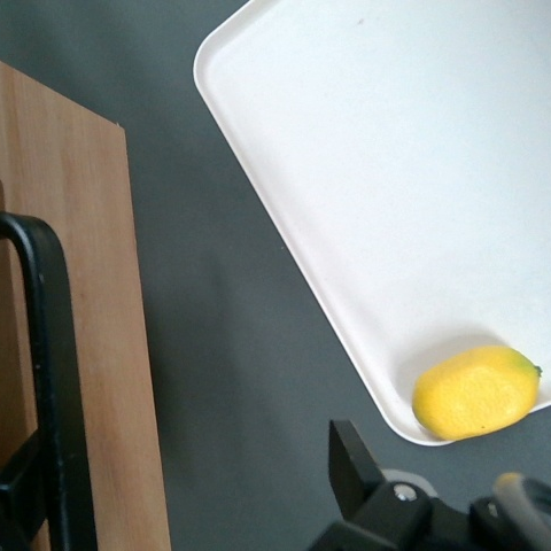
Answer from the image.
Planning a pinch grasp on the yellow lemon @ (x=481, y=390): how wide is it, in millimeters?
about 53 millimeters

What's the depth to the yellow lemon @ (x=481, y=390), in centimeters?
about 28.7 centimeters

